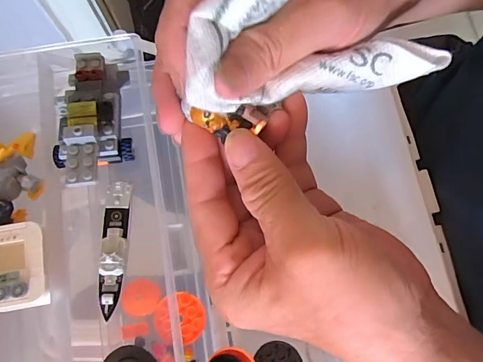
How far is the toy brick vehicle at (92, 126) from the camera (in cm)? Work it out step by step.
Edges: (86, 53), (93, 182)
Real size ~ 7.5 cm
Size in the image = sqrt((93 - 86)**2 + (182 - 53)**2) = 129 px
Focal length ~ 420 px
Distance = focal length * real size / size in the image = 420 * 7.5 / 129 = 24.4 cm
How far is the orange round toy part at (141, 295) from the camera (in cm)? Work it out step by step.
Edges: (121, 297), (161, 297)
Real size ~ 2.5 cm
Size in the image = 161 - 121 = 40 px
Distance = focal length * real size / size in the image = 420 * 2.5 / 40 = 26.2 cm
